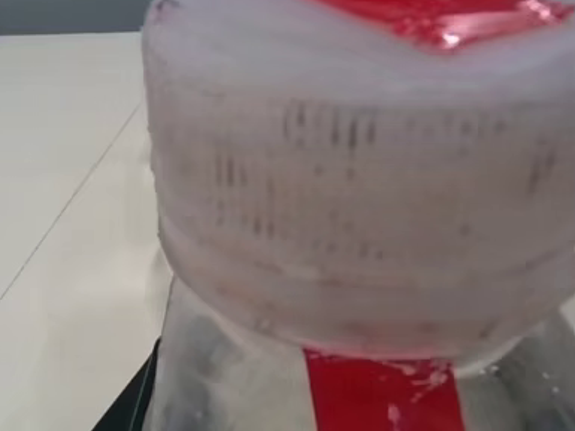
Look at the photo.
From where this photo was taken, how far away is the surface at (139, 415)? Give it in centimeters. About 7.3 cm from the camera.
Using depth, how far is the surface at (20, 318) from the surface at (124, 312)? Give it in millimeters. About 47 mm apart.
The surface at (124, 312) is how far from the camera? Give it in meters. The camera is 0.255 m from the surface at (124, 312).
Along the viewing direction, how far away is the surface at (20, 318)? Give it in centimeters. The surface at (20, 318) sits about 25.7 cm away.
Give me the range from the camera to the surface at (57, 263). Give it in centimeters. Approximately 28.9 cm.
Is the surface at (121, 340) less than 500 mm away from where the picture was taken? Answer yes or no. yes
